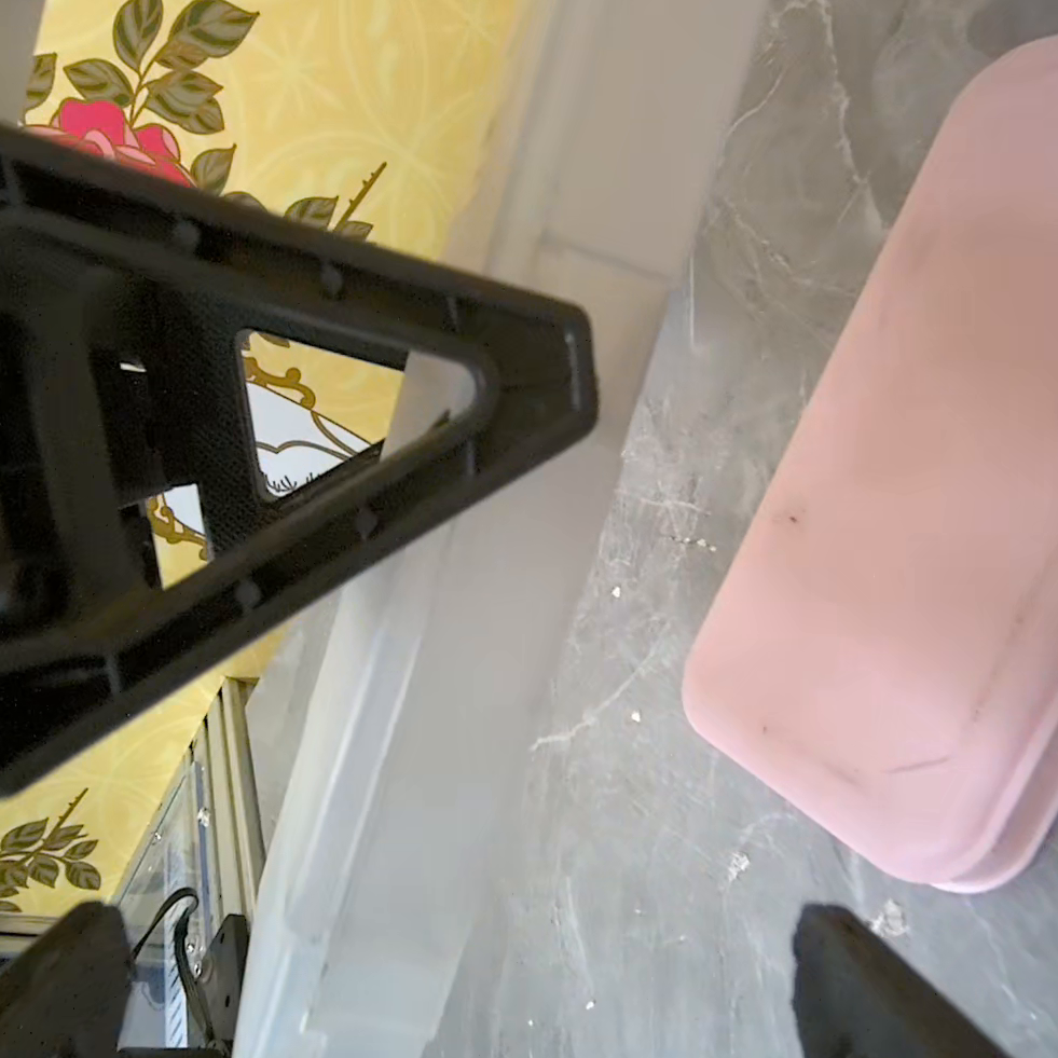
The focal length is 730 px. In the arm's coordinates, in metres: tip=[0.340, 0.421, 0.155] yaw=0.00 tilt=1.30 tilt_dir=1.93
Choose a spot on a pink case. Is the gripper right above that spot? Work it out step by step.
Pink case: at (1012, 437)
Going straight down, the gripper lands at: (941, 1033)
Error right in the image ≈ 0.070 m
Error up in the image ≈ 0.104 m
Image right, in the arm's axes = (cos(yaw), sin(yaw)) = (cos(0.00), sin(0.00)) = (1.000, 0.000)
Image up, in the arm's axes = (-sin(yaw), cos(yaw)) = (0.000, 1.000)
Move = error right × image right + error up × image up = 0.070 × (1.000, 0.000) + 0.104 × (0.000, 1.000) = (0.070, 0.104) m
Target = tip + move = (0.340, 0.421) + (0.070, 0.104) = (0.410, 0.525) m
Length of the move = √(0.070² + 0.104²) = 0.125 m
Lined up (within 0.02 m)? 0.125 ≥ 0.02, so no
